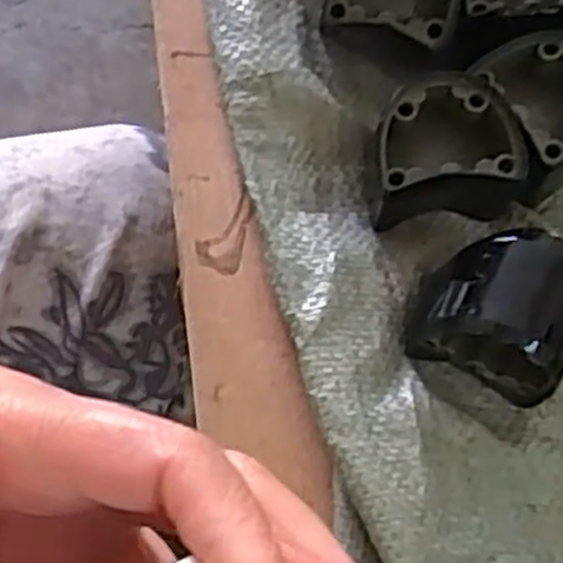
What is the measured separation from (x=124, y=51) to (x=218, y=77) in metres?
0.90

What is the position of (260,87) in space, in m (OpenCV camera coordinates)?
(-0.009, -0.068, 0.328)

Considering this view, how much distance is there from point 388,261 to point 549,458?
8.2 cm

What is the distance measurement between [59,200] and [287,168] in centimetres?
16.3

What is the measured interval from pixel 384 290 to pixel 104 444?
6.03 inches

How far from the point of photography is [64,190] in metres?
0.44

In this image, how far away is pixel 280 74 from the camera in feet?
1.08

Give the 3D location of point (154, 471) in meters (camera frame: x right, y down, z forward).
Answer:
(-0.025, 0.037, 0.170)

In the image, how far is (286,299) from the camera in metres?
0.30

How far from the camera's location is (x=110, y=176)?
1.493 feet

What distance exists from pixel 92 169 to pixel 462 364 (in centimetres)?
23.4

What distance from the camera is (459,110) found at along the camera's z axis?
12.28 inches

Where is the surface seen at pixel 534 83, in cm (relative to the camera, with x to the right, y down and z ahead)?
(8.4, -6.7, 33.0)

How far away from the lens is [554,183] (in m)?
0.34

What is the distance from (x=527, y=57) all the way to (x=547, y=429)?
126 mm

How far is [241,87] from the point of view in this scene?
12.96 inches

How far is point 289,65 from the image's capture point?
0.33m

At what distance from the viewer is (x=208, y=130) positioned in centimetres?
33.2
